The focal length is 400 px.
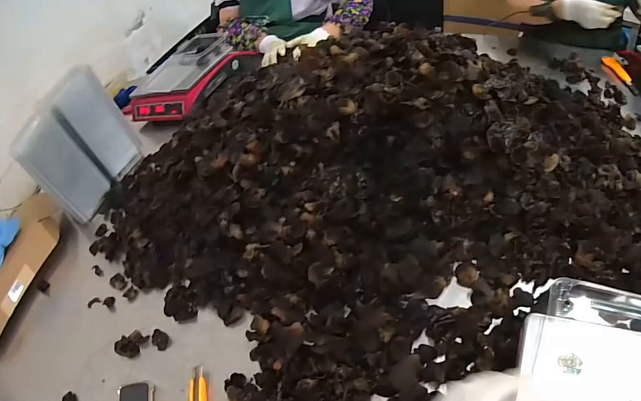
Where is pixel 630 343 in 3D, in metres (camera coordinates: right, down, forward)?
(0.337, 0.149, 0.317)

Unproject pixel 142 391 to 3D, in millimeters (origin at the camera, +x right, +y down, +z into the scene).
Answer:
(-314, 276, 552)

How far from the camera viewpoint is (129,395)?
1.827ft

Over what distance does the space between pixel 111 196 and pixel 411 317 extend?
883 millimetres

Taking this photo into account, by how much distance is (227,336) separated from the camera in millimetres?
599

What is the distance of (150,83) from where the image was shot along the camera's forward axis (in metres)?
1.154

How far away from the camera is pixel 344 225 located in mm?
630

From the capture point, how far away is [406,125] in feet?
2.009

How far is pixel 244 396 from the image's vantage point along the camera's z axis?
511mm

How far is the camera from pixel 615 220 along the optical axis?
509 mm

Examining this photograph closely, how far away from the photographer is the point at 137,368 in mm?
612

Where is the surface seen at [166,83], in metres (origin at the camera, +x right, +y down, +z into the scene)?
(-0.492, -0.371, 1.128)

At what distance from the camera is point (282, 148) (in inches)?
26.09
